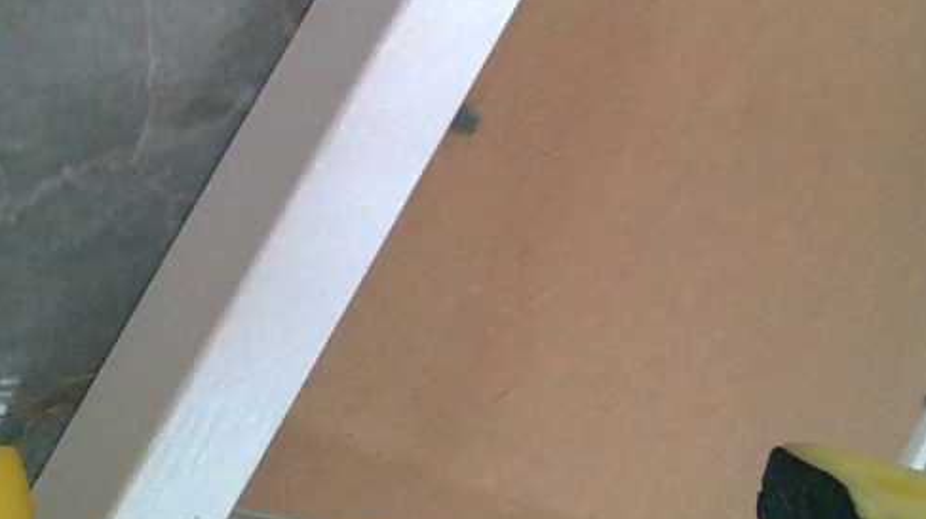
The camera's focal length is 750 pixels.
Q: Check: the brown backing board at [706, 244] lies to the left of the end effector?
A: nope
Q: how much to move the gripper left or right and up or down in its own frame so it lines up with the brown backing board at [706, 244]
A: right 8.2 centimetres and down 2.1 centimetres
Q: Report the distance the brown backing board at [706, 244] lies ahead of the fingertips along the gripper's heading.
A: 10.3 centimetres
